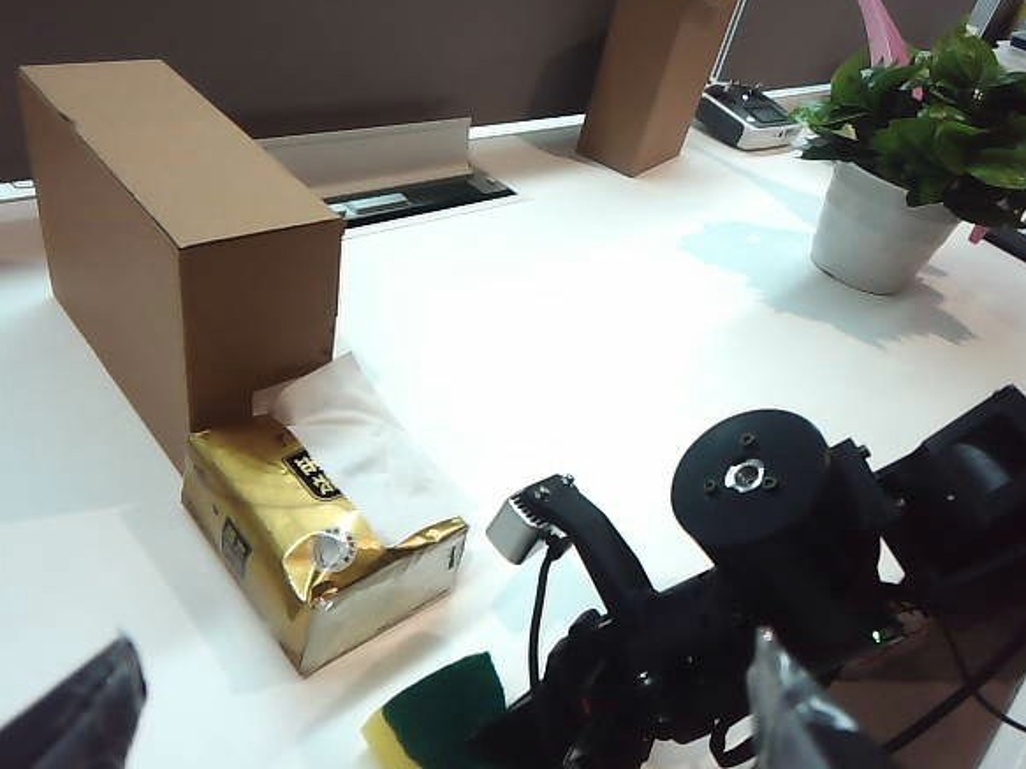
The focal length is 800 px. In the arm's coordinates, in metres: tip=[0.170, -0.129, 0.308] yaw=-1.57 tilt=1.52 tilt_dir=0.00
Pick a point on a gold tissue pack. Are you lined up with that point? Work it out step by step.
Gold tissue pack: pixel (322, 541)
Going straight down, the gripper lands: below the image
Offset right in the image ≈ -0.058 m
Offset up in the image ≈ 0.226 m
Image right, in the arm's axes = (cos(yaw), sin(yaw)) = (cos(-1.57), sin(-1.57)) = (0.001, -1.000)
Image up, in the arm's axes = (-sin(yaw), cos(yaw)) = (1.000, 0.001)
Move = offset right × image right + offset up × image up = -0.058 × (0.001, -1.000) + 0.226 × (1.000, 0.001) = (0.226, 0.058) m
Target = tip + move = (0.170, -0.129) + (0.226, 0.058) = (0.396, -0.071) m
Distance to move = √(0.226² + 0.058²) = 0.233 m
Lined up (within 0.02 m)? 0.233 ≥ 0.02, so no
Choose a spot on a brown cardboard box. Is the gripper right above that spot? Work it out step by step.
Brown cardboard box: pixel (175, 241)
Going straight down, the gripper lands: below the image
Offset right in the image ≈ -0.146 m
Offset up in the image ≈ 0.290 m
Image right, in the arm's axes = (cos(yaw), sin(yaw)) = (cos(-1.57), sin(-1.57)) = (0.001, -1.000)
Image up, in the arm's axes = (-sin(yaw), cos(yaw)) = (1.000, 0.001)
Move = offset right × image right + offset up × image up = -0.146 × (0.001, -1.000) + 0.290 × (1.000, 0.001) = (0.290, 0.146) m
Target = tip + move = (0.170, -0.129) + (0.290, 0.146) = (0.460, 0.017) m
Distance to move = √(0.290² + 0.146²) = 0.325 m
Lined up (within 0.02 m)? 0.325 ≥ 0.02, so no
